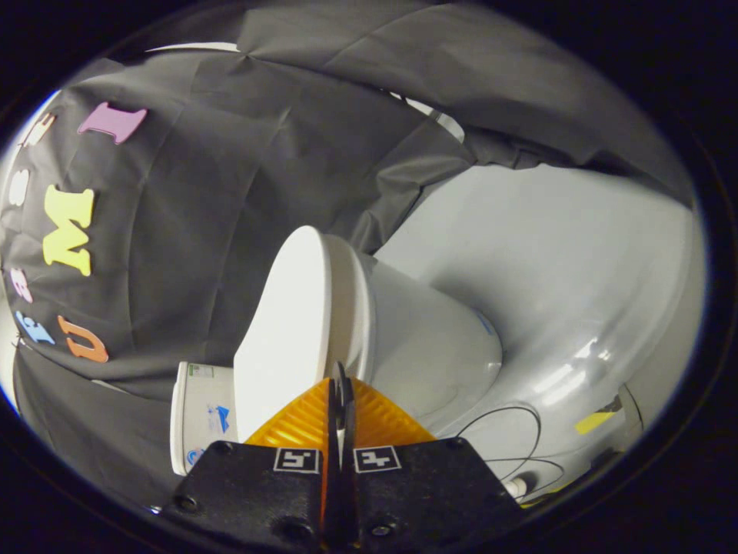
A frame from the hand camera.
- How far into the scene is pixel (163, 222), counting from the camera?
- ~65.3 cm
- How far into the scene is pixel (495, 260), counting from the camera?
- ~56.2 cm
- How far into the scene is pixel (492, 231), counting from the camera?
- ~60.0 cm
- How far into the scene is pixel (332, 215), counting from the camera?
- ~98.7 cm
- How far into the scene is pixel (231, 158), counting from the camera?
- ~68.1 cm
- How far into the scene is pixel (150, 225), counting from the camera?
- ~62.3 cm
